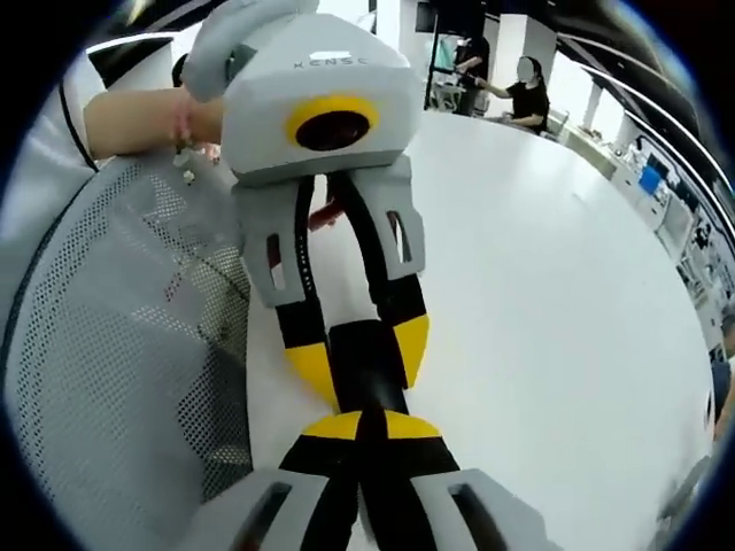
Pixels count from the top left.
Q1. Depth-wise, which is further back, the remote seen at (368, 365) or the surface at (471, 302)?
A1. surface at (471, 302)

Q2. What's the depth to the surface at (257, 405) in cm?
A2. 13.1

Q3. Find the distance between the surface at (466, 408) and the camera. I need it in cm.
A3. 13.3

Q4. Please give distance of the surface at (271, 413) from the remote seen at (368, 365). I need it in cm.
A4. 6.9

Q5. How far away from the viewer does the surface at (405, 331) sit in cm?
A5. 12.4

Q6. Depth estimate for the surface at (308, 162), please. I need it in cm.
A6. 8.4

